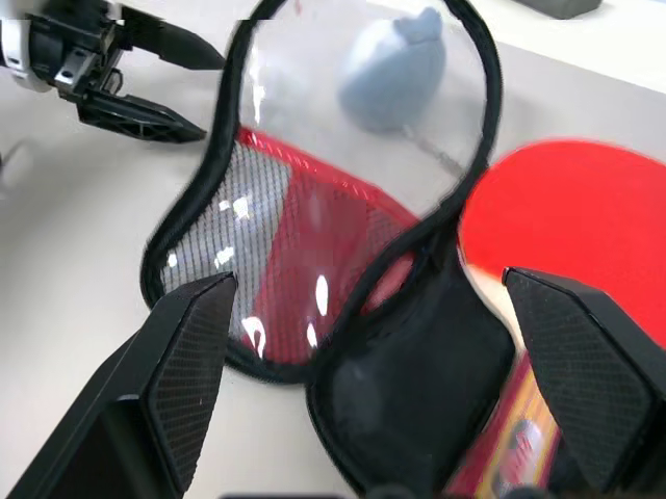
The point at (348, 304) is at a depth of 0.21 metres.
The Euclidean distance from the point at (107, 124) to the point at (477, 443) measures 0.29 metres.
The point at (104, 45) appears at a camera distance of 0.26 metres.
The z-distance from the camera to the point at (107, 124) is 0.28 metres.
